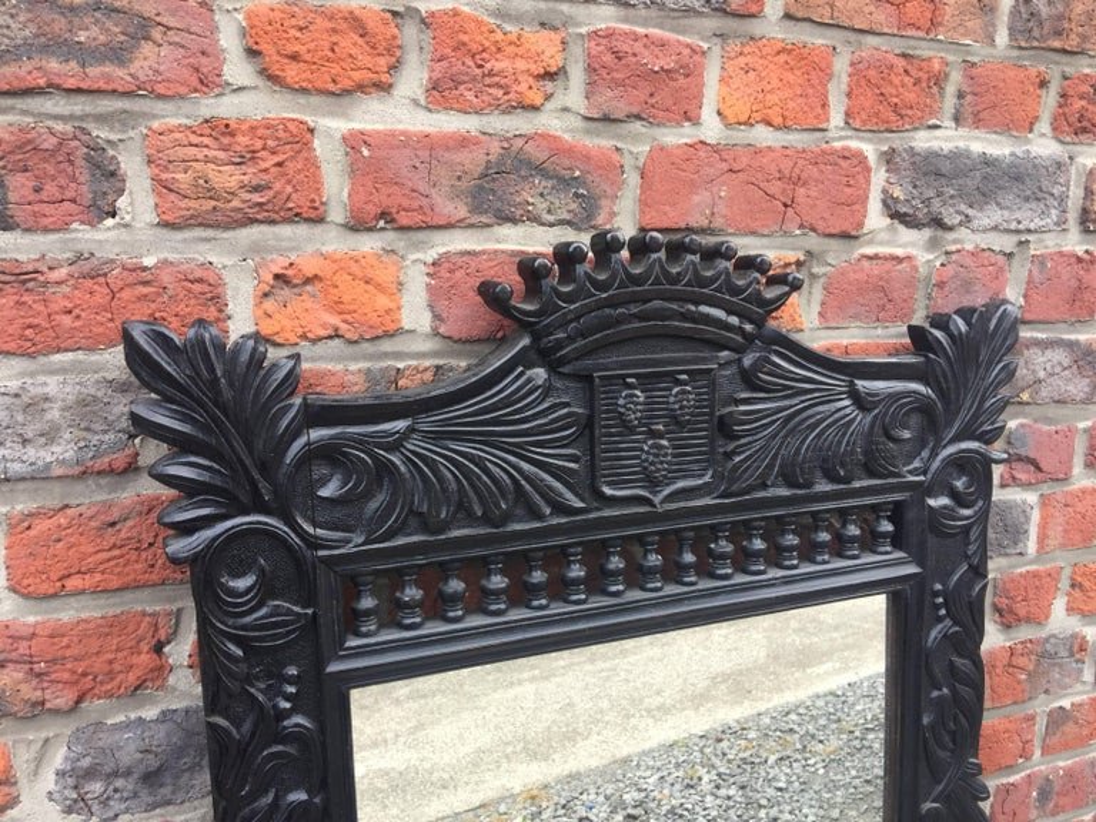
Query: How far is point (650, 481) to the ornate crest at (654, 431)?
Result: 0.040 m
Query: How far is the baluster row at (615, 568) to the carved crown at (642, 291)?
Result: 0.219 m
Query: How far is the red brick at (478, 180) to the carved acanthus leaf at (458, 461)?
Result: 0.217 m
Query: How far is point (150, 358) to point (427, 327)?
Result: 0.211 m
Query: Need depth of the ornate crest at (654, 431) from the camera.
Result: 0.908 m
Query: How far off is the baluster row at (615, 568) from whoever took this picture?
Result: 0.917 m
